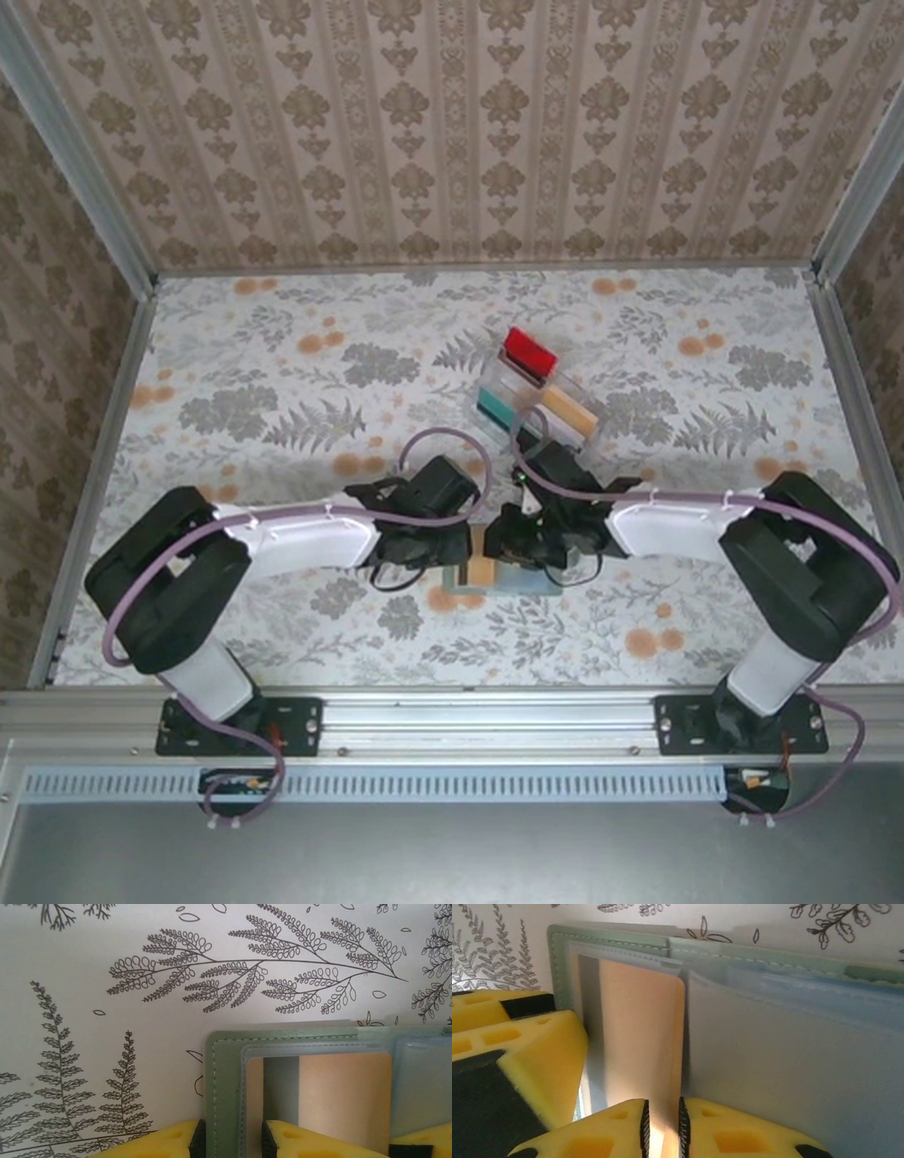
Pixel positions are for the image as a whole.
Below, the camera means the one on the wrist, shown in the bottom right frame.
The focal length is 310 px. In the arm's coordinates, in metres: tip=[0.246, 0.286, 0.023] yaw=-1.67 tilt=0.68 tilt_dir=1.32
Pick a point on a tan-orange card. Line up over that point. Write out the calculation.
Tan-orange card: at (642, 1034)
Where the gripper would land: (674, 1102)
Error right in the image ≈ -0.015 m
Error up in the image ≈ 0.019 m
Image right, in the arm's axes = (cos(yaw), sin(yaw)) = (cos(-1.67), sin(-1.67)) = (-0.099, -0.995)
Image up, in the arm's axes = (-sin(yaw), cos(yaw)) = (0.995, -0.099)
Move = error right · image right + error up · image up = -0.015 · (-0.099, -0.995) + 0.019 · (0.995, -0.099) = (0.020, 0.013) m
New position = tip + move = (0.246, 0.286) + (0.020, 0.013) = (0.266, 0.299) m
Length of the move = √(0.020² + 0.013²) = 0.024 m
Already lined up (within 0.02 m)? 0.024 ≥ 0.02, so no
